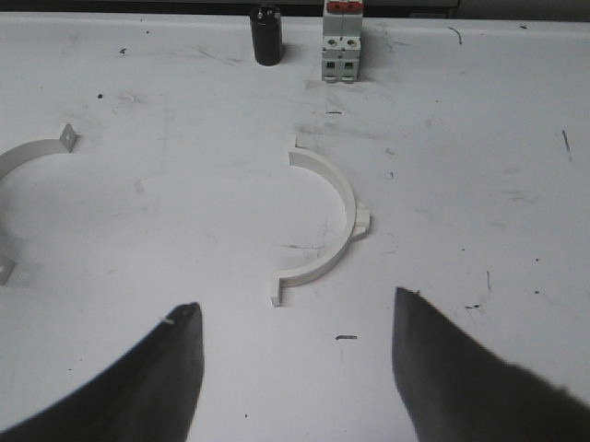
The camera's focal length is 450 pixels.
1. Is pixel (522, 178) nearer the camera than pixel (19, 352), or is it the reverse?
pixel (19, 352)
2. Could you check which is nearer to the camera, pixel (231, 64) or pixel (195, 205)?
pixel (195, 205)
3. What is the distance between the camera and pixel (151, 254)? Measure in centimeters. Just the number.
37.3
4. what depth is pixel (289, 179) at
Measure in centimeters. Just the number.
40.6
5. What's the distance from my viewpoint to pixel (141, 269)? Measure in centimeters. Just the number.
36.7
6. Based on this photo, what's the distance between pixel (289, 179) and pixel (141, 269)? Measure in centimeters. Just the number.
14.6
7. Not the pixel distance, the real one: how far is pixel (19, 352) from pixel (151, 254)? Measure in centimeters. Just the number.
11.5
